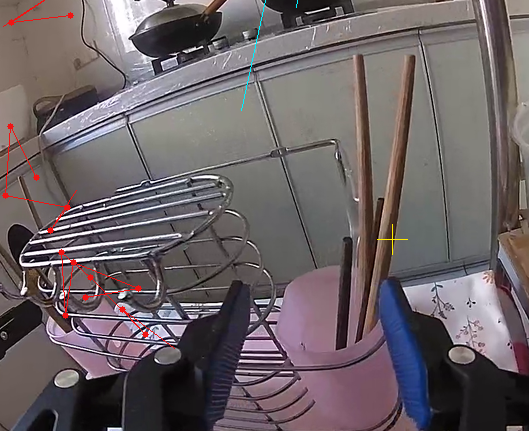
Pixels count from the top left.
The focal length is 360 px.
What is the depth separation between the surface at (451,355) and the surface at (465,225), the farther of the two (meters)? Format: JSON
{"result_m": 0.801}
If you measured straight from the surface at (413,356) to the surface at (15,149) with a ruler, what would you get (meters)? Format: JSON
{"result_m": 1.171}
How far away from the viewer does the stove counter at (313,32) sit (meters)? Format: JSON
{"result_m": 0.702}
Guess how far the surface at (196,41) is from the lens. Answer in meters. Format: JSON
{"result_m": 1.025}
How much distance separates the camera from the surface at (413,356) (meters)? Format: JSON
{"result_m": 0.078}
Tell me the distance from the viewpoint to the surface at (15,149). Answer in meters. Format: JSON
{"result_m": 0.888}
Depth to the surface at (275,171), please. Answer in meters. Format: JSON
{"result_m": 0.908}
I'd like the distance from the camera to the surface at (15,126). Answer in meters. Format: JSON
{"result_m": 1.084}
